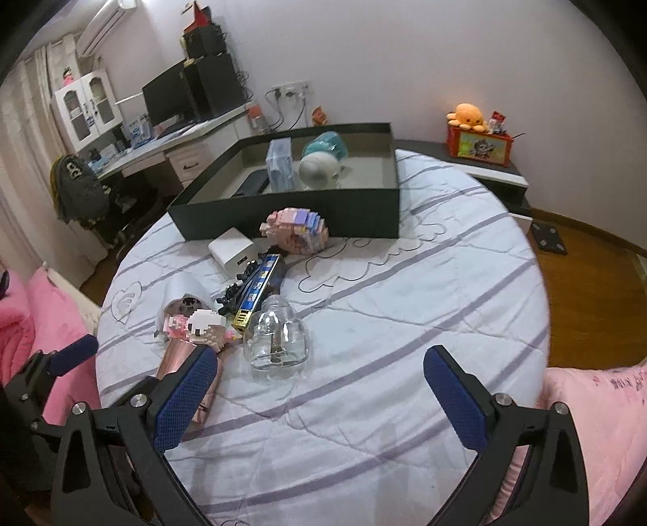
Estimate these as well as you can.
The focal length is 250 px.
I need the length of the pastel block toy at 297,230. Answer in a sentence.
It's 6.7 cm long.
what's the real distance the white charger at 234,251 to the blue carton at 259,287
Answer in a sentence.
I'd say 6.0 cm.
